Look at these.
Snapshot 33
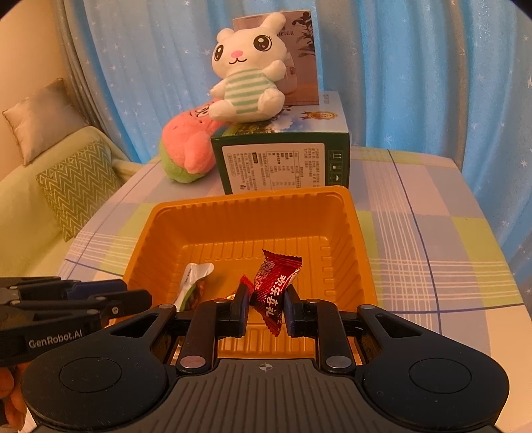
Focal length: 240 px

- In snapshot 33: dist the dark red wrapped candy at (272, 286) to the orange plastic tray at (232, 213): 8.0 inches
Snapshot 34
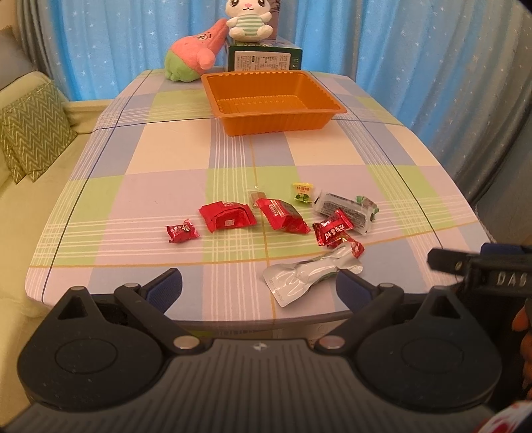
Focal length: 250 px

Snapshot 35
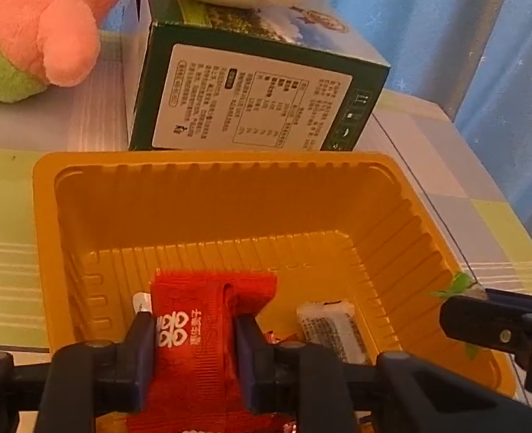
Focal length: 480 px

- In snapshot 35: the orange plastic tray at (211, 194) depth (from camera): 12.5 inches
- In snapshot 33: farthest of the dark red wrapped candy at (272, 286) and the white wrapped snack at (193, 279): The white wrapped snack
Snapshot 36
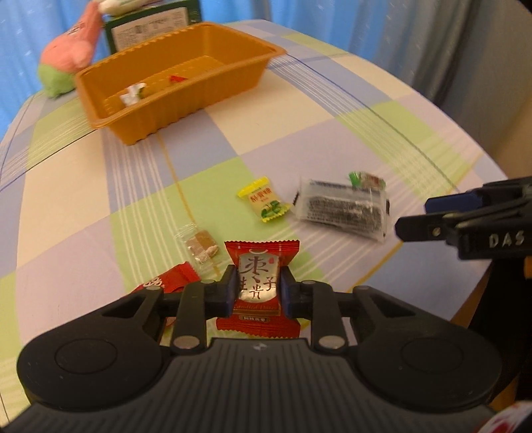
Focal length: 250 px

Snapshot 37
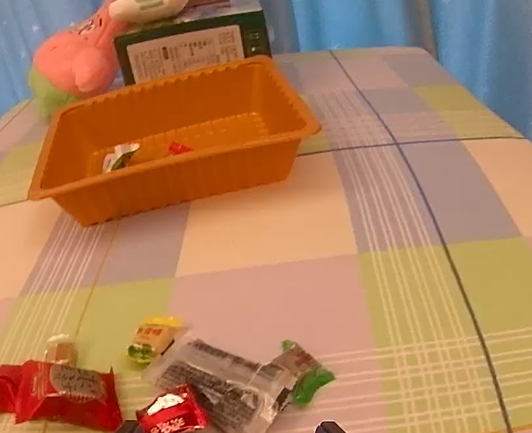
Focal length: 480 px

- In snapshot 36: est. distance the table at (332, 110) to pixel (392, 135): 3.5 inches
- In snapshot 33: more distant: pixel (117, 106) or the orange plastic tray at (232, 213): Pixel (117, 106)
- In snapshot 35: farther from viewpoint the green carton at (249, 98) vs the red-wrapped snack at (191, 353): The green carton
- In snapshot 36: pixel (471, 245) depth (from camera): 4.1 inches
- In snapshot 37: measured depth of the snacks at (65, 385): 10.2 inches
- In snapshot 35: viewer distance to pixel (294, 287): 13.6 inches
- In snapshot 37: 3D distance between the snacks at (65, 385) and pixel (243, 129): 15.3 inches
